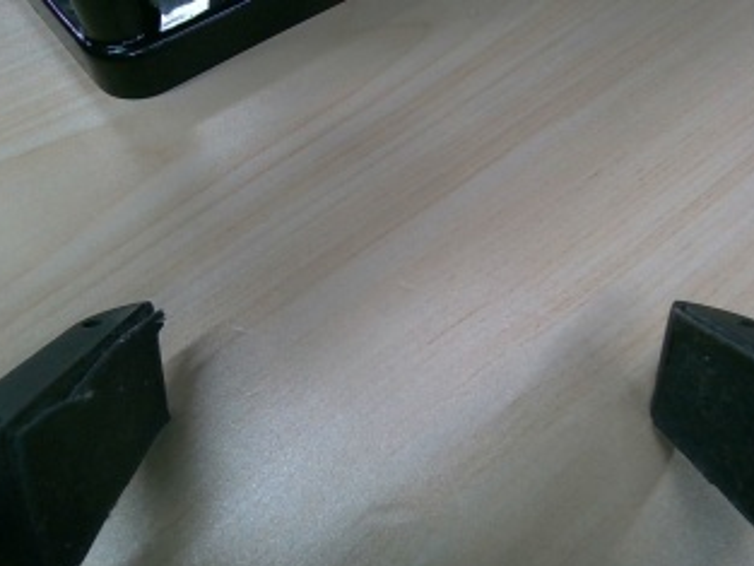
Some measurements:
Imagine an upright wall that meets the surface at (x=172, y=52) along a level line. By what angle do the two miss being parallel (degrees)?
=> Approx. 9 deg.
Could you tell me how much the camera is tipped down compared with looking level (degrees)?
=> Approx. 63 deg.
